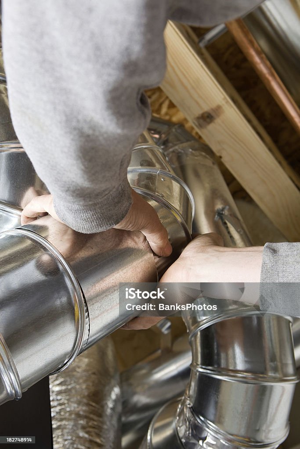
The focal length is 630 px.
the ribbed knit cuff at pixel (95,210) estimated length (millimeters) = 90
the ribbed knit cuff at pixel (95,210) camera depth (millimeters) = 764
